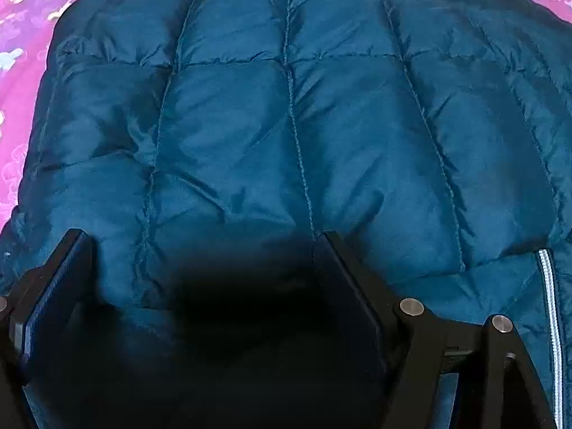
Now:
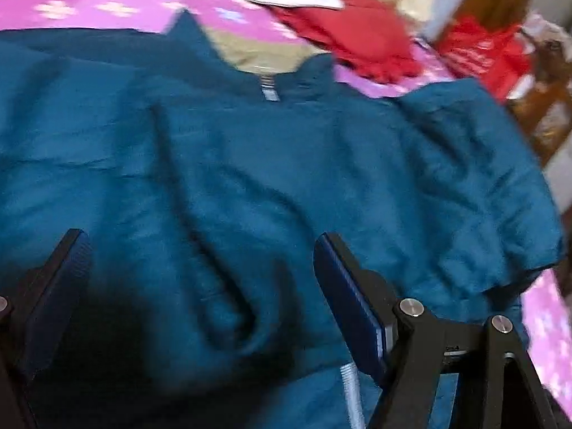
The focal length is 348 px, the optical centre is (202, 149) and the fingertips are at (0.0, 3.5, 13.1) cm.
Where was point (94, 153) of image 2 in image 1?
[256, 47]
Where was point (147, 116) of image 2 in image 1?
[304, 8]
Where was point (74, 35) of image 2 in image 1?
out of view
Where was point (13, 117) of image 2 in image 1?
[171, 33]
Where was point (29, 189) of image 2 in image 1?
[195, 87]
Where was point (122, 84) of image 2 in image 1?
out of view
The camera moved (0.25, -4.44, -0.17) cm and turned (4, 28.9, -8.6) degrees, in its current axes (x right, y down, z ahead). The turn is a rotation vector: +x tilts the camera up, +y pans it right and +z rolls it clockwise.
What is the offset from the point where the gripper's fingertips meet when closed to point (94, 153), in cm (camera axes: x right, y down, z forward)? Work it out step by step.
Match in image 1: (256, 47)
Lens distortion: small
Without the rotation = (256, 47) rotated by (-4, -28.9, 8.6) degrees = (90, 65)
Parallax in y = 65 - 153 = -88 px
Pixels from centre = 65 - 149 = -84 px
Depth = (focal length * move down - pixels from centre * move ahead) / parallax = (348 * (-4.44) - (-84) * (-0.17)) / (-88) = (-1545.12 - 14.28) / (-88) = -1559.4 / (-88) = 17.7 cm
Right of the camera ~ -5.7 cm
Down from the camera ~ 0.2 cm
From the fingertips = (right, down, depth) - fingertips = (-5.7, 0.2, 17.7) - (0.0, 3.5, 13.1) = (-5.7, -3.3, 4.6) cm
Would closing now pinch that exact spot? no
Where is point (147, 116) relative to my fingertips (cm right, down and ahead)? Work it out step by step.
Match in image 1: (304, 8)
Lens distortion: too large to triangulate
Depth by eye ~ 19.4 cm
Right of the camera = (x - centre x) * depth / focal length = (147 - 202) * 19.4 / 348 = -3.1 cm
Down from the camera = (y - centre y) * depth / focal length = (116 - 149) * 19.4 / 348 = -1.8 cm
From the fingertips = (right, down, depth) - fingertips = (-3.1, -1.8, 19.4) - (0.0, 3.5, 13.1) = (-3.1, -5.3, 6.3) cm
Would closing now pinch that exact spot? no
